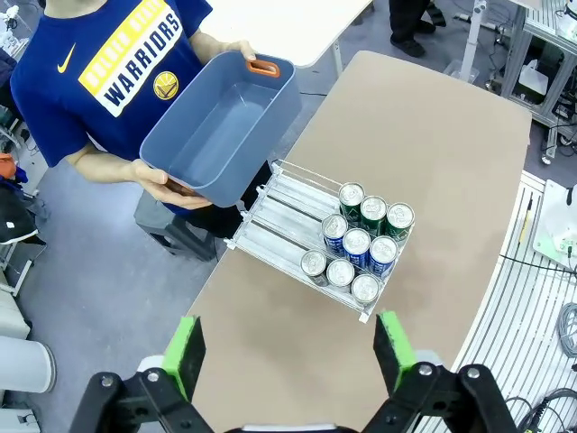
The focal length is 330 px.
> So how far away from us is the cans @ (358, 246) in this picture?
The cans @ (358, 246) sits about 583 mm away.
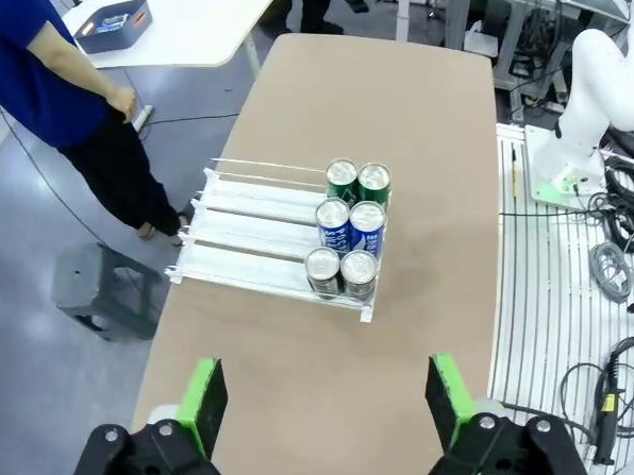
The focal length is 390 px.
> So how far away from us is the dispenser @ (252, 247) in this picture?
The dispenser @ (252, 247) sits about 709 mm away.
